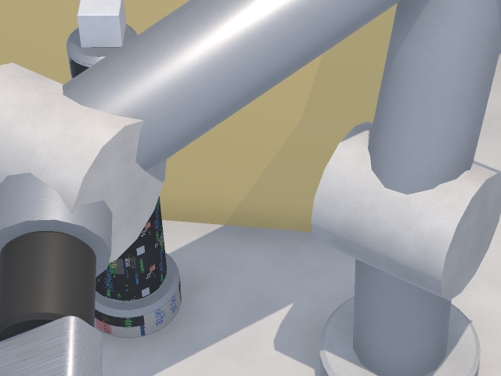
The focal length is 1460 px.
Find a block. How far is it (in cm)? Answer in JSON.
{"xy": [101, 23], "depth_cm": 104.5}
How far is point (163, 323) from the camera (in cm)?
124.1
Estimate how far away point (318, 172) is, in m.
1.274
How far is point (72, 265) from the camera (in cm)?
86.1
